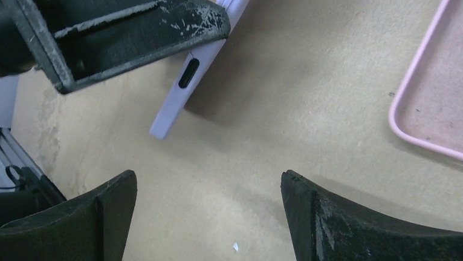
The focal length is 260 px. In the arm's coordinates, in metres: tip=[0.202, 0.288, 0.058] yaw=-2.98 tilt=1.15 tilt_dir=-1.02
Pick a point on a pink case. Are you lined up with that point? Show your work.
Pink case: pixel (426, 109)
Going straight down, the gripper lands at: (253, 176)
Error right in the image ≈ 0.098 m
Error up in the image ≈ 0.032 m
Image right, in the arm's axes = (cos(yaw), sin(yaw)) = (cos(-2.98), sin(-2.98)) = (-0.987, -0.161)
Image up, in the arm's axes = (-sin(yaw), cos(yaw)) = (0.161, -0.987)
Move = error right * image right + error up * image up = 0.098 * (-0.987, -0.161) + 0.032 * (0.161, -0.987) = (-0.092, -0.047) m
Target = tip + move = (0.202, 0.288) + (-0.092, -0.047) = (0.110, 0.241) m
Length of the move = sqrt((-0.092)^2 + (-0.047)^2) = 0.103 m
Lined up (within 0.02 m)? 0.103 >= 0.02, so no
